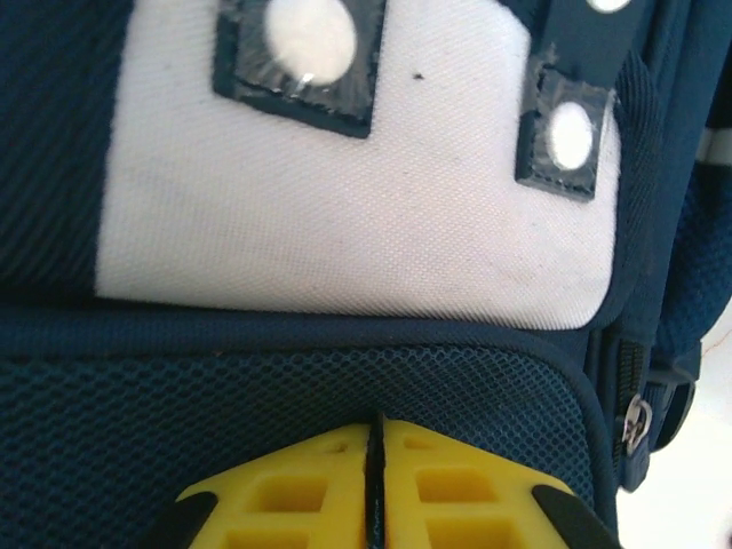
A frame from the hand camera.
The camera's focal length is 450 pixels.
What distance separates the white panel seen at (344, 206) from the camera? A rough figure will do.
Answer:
7 centimetres
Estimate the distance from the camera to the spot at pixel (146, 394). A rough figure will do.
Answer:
6 centimetres
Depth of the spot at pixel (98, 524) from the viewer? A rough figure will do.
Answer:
7 centimetres
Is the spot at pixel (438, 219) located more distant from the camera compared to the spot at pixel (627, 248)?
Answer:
No
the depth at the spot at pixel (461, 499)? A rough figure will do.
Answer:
7 centimetres
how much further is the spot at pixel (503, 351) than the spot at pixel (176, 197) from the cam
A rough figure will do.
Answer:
3 centimetres
